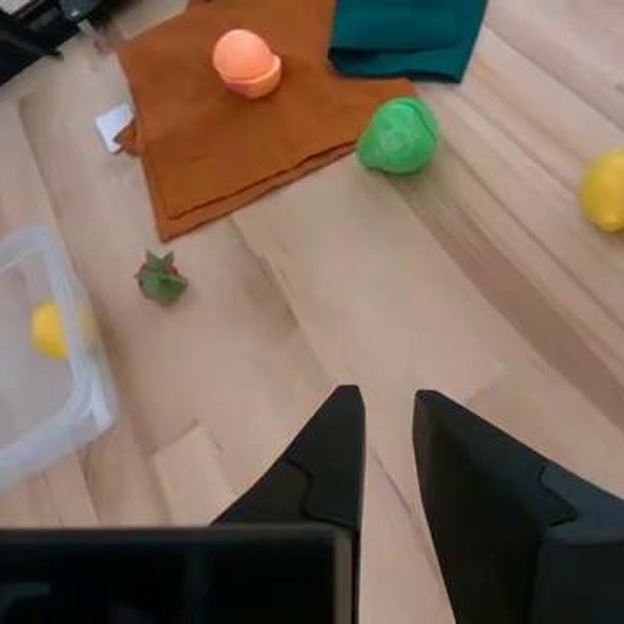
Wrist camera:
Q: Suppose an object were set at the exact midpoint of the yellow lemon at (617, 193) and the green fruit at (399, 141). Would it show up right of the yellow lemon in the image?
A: no
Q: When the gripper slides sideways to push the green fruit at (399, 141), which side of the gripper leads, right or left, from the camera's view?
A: right
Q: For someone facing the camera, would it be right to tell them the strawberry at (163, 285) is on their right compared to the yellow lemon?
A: yes
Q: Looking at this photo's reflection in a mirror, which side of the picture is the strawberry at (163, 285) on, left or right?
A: right
